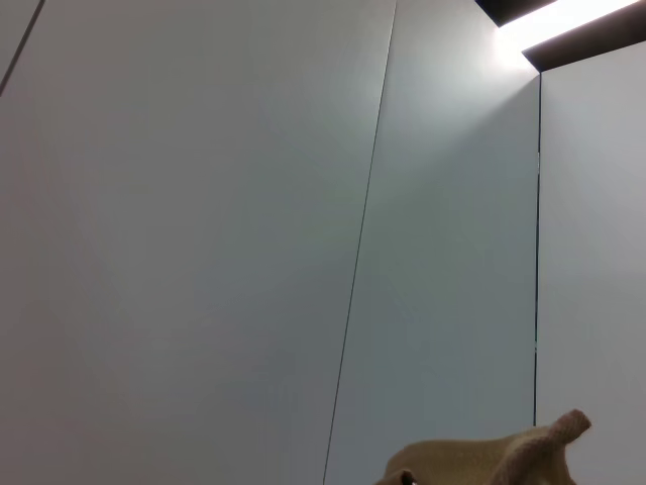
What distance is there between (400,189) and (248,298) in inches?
11.81

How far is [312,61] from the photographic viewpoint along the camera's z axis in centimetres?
72.7

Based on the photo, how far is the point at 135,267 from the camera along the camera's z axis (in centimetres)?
52.7

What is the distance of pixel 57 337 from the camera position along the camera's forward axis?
473mm

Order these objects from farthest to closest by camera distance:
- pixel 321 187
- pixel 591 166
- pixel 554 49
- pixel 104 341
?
pixel 554 49 > pixel 591 166 > pixel 321 187 > pixel 104 341

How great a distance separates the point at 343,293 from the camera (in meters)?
0.70

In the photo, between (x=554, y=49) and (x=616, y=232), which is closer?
(x=616, y=232)

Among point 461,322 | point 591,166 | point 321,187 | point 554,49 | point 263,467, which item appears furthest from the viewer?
point 554,49

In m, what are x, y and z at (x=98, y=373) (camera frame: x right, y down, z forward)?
(-0.172, 0.101, 0.490)

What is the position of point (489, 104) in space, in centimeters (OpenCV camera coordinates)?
(28.4, -23.1, 101.6)

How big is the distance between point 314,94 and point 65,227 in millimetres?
345

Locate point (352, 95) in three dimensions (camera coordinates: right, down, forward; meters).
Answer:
(0.046, -0.188, 0.772)

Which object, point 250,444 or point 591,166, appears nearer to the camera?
point 250,444

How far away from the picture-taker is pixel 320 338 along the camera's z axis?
663mm

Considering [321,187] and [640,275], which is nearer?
[321,187]

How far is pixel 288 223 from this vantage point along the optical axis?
0.66 meters

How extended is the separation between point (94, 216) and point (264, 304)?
19.0 cm

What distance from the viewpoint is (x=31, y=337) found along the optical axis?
1.510ft

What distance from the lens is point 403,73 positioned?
0.86m

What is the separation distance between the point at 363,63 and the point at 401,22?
4.86 inches

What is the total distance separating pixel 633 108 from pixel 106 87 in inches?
33.58

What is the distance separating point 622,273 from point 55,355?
0.79 meters

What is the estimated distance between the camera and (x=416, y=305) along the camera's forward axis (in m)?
0.79
